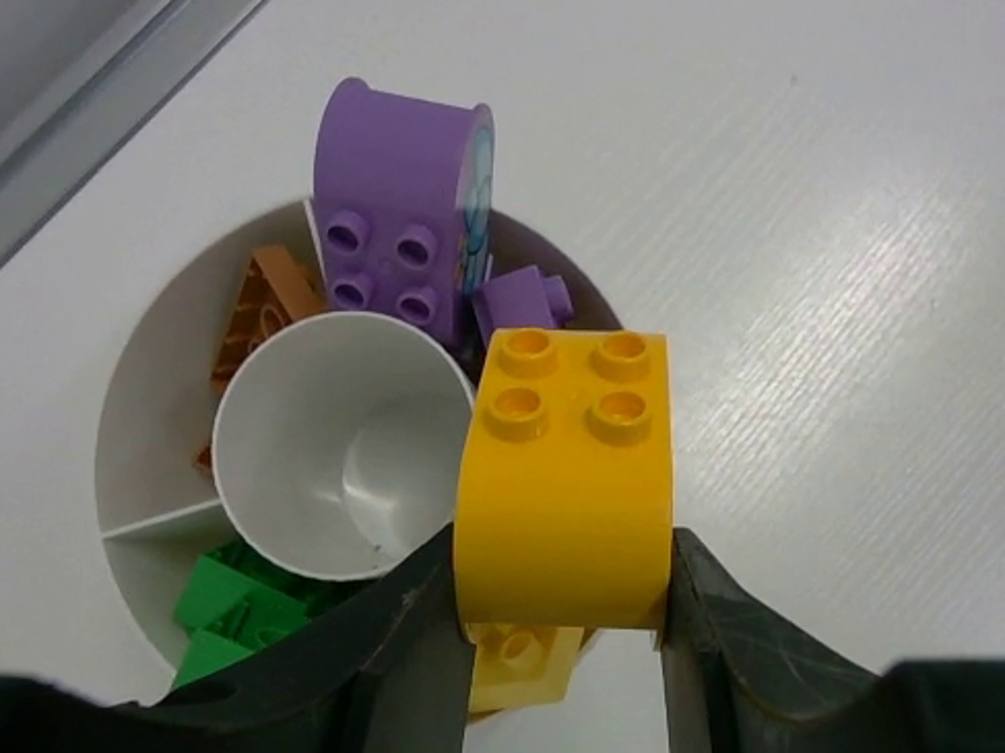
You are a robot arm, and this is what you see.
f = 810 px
[INFO] the yellow brick near 566,475 est. width: 3.2 centimeters
[INFO] the yellow brick near 566,475 z distance from camera: 12.1 centimeters
